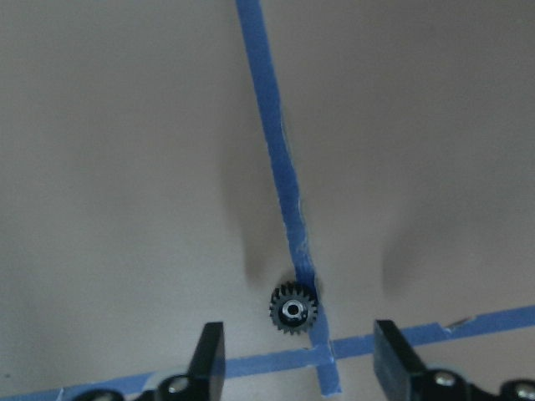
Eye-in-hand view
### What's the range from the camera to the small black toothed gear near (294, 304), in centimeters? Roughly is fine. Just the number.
17

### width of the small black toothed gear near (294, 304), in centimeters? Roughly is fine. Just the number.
2

